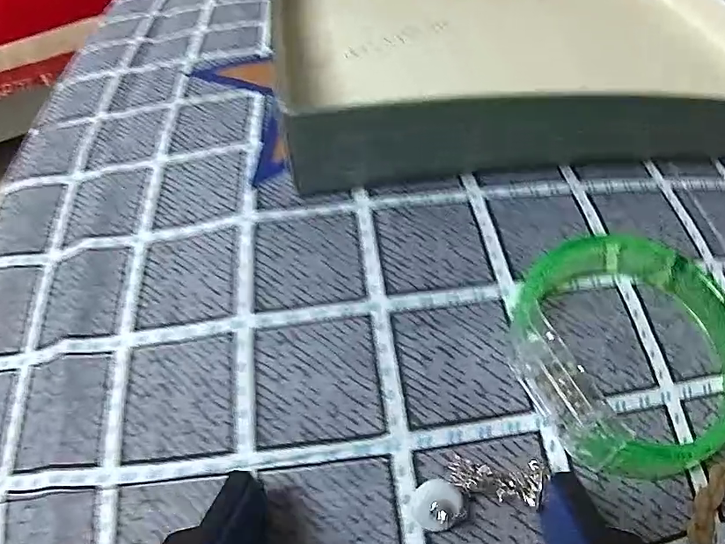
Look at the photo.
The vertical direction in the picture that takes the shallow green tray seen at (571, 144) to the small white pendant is down.
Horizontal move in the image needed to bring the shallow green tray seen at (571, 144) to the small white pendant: left.
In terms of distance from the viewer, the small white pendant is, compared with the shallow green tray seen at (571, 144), closer.
